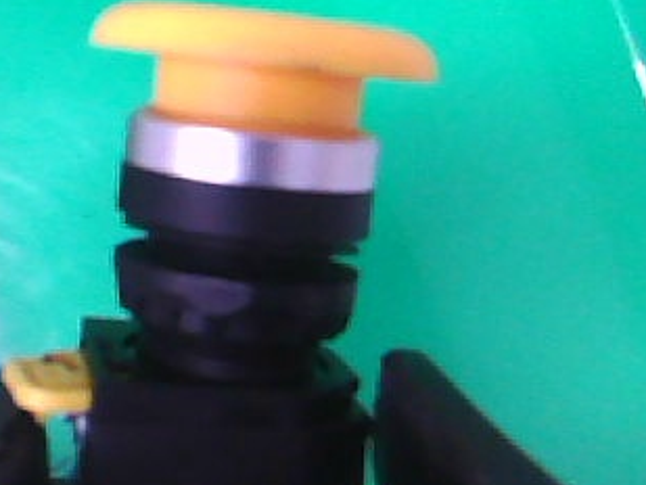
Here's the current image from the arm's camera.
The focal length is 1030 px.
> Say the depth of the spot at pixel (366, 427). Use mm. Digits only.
111
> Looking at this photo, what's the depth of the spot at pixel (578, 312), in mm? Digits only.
243
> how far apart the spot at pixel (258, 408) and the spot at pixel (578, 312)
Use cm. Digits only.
15.3
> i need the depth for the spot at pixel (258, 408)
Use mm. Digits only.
103
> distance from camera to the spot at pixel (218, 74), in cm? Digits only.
10.1
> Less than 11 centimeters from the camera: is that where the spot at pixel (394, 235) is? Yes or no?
No.
